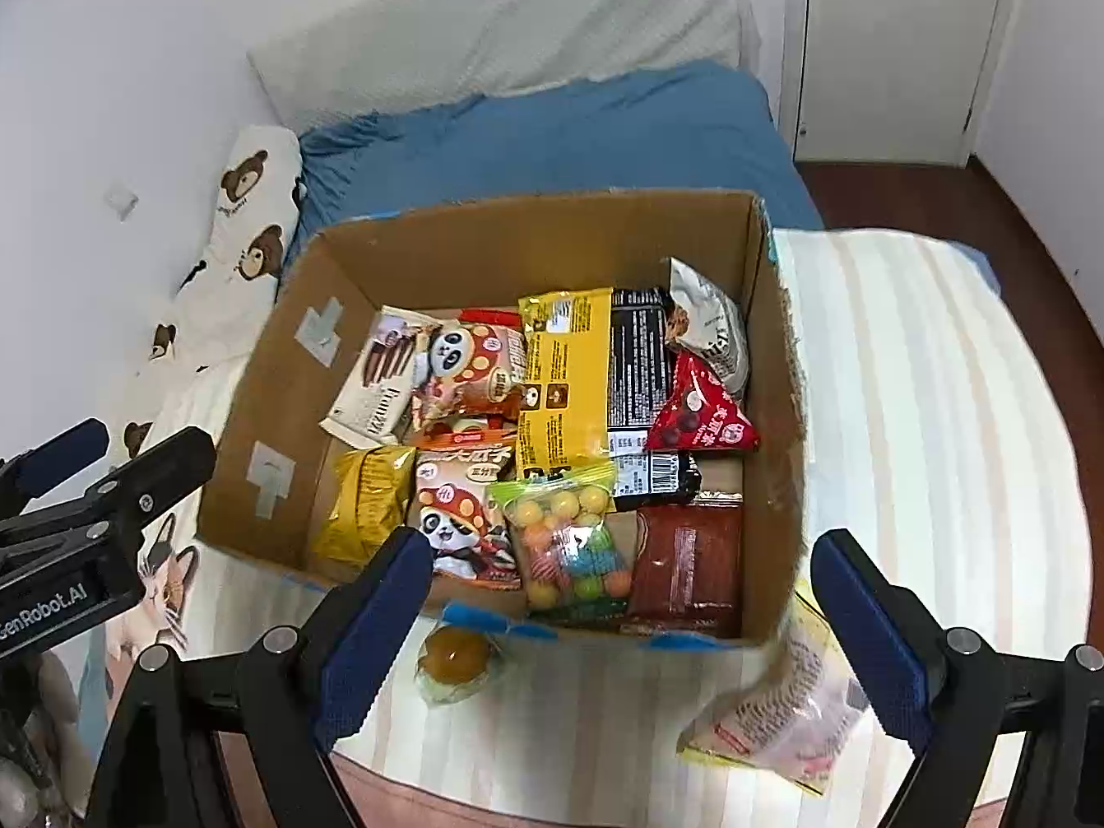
the yellow pack at (566,327) width across (inches) ... 2
depth reading for the yellow pack at (566,327) (inches) ... 13
lens-to-box at (269,494) distance (inches) ... 11
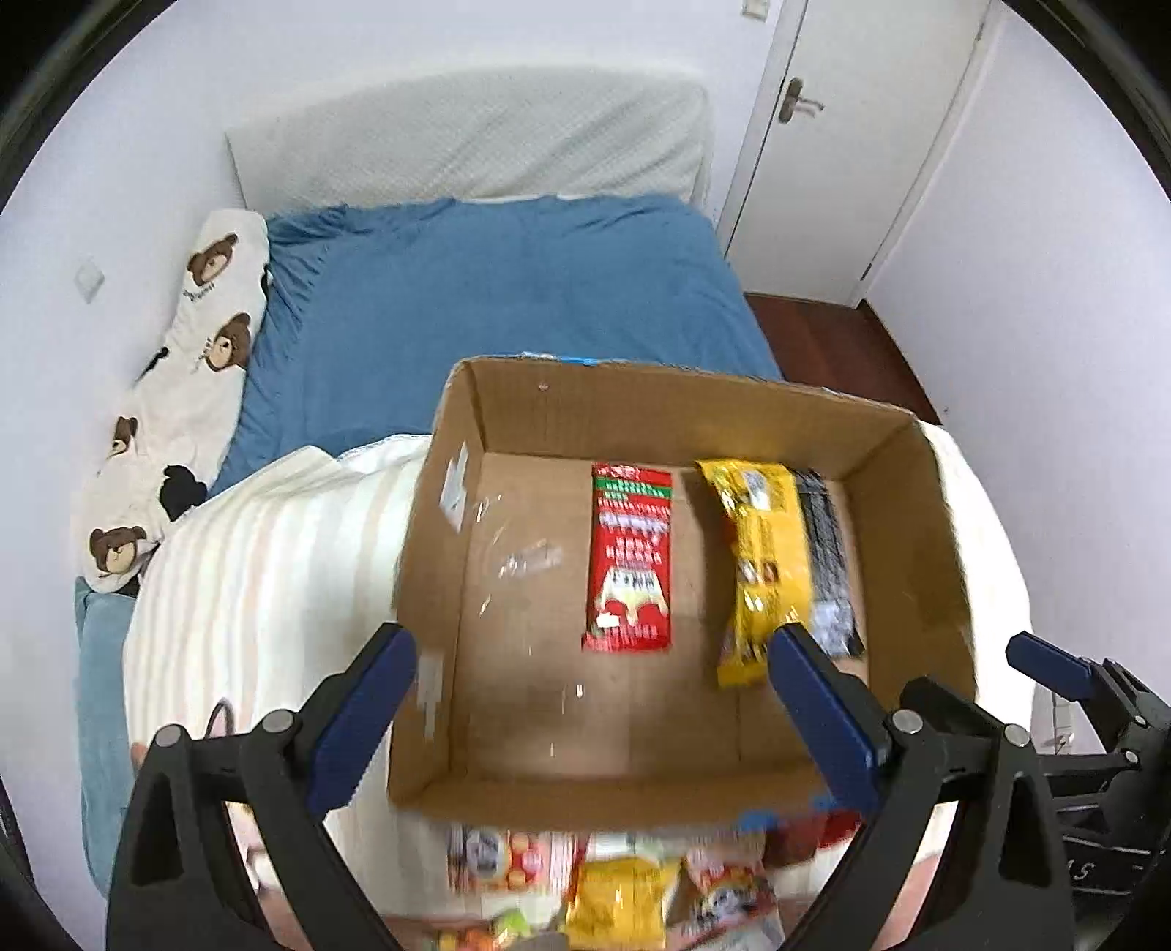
the red wrapper at (628,612) width across (inches) ... 2
depth reading for the cardboard box at (518,728) (inches) ... 10
lens-to-red wrapper at (628,612) distance (inches) ... 11
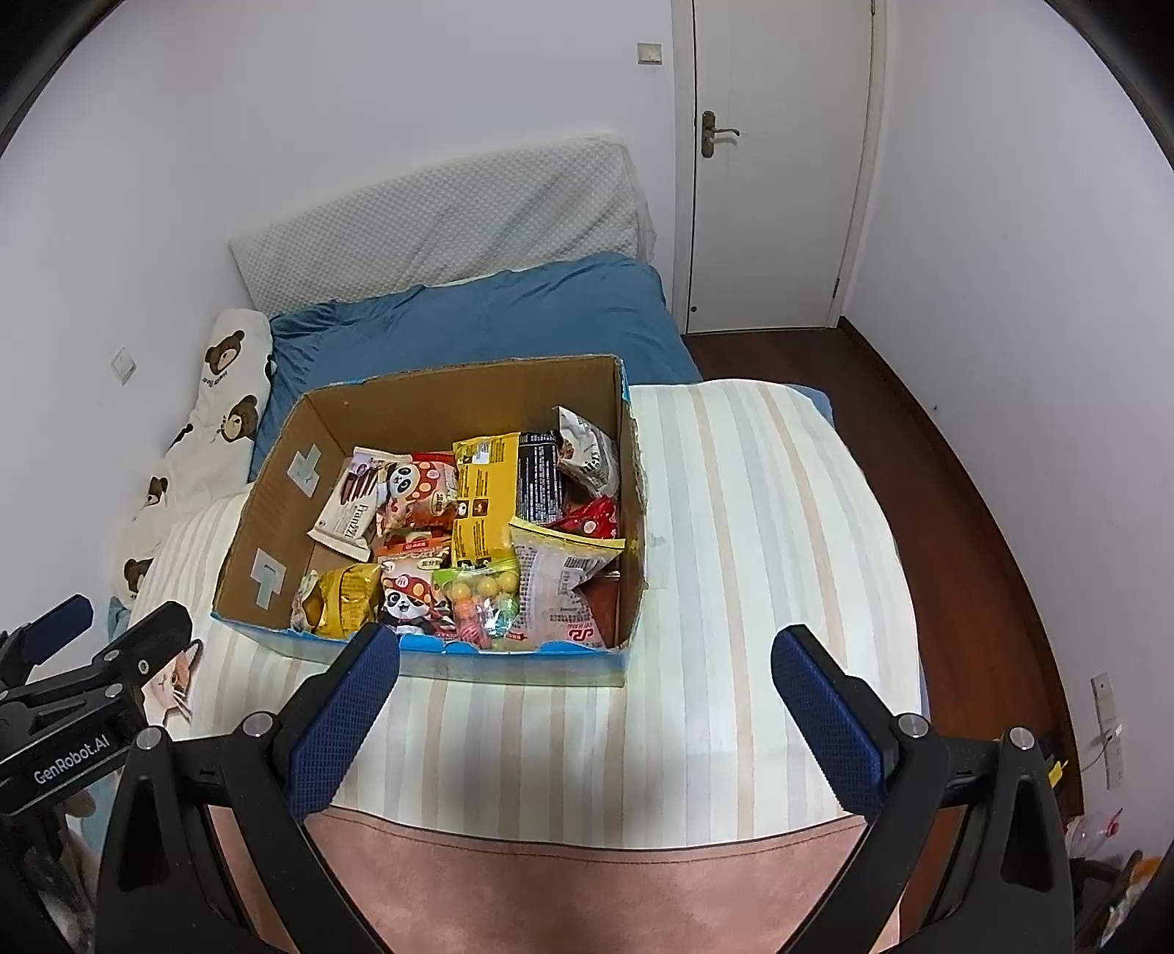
depth reading for the yellow pack at (486,461) (inches) ... 16
lens-to-striped blanket at (768,531) distance (inches) ... 14
